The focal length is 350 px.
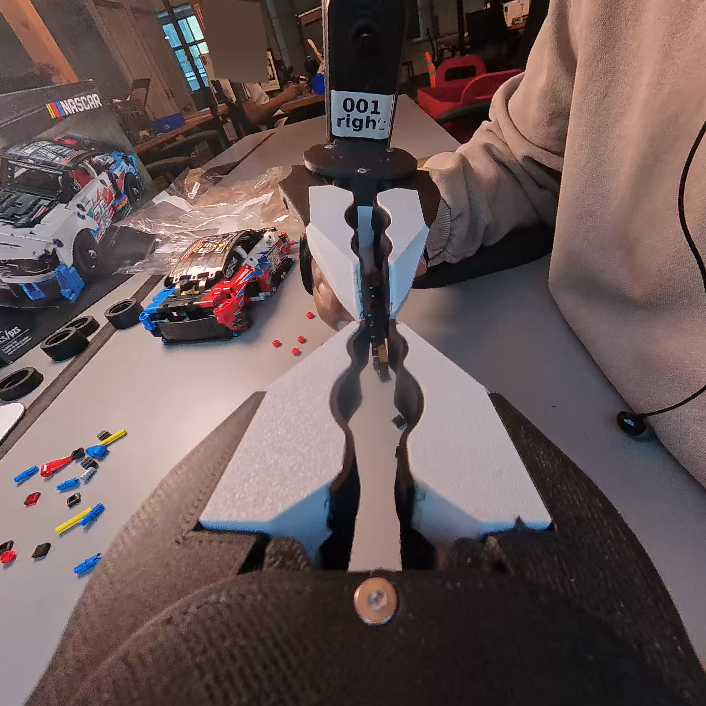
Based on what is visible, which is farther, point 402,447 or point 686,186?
point 686,186

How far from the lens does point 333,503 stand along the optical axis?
2.72 inches

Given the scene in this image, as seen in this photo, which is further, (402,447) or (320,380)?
(320,380)

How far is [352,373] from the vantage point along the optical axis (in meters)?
0.10

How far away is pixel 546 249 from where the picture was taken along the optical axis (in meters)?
0.37

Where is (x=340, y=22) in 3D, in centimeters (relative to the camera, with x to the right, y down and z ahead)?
(-0.5, -16.9, 18.7)

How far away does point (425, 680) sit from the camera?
1.63 inches

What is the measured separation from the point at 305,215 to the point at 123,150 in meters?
0.64

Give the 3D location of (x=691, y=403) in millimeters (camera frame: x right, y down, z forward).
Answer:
(176, 27, 170)

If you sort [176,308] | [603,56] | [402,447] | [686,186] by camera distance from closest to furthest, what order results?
[402,447] < [686,186] < [603,56] < [176,308]

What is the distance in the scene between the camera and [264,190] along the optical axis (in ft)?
2.27

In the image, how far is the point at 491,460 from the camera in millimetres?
74

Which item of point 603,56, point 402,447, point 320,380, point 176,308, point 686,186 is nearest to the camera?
point 402,447

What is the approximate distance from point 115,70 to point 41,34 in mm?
2349

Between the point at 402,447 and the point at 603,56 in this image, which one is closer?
the point at 402,447

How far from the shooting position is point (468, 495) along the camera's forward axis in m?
0.07

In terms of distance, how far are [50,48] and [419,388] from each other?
4.77 meters

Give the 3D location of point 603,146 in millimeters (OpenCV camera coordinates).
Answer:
(157, -127, 211)

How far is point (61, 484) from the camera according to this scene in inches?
11.64

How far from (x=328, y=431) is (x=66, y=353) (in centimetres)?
52.1

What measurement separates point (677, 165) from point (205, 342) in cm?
42.1

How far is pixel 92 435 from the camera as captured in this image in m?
0.34

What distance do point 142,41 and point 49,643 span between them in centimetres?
731.7
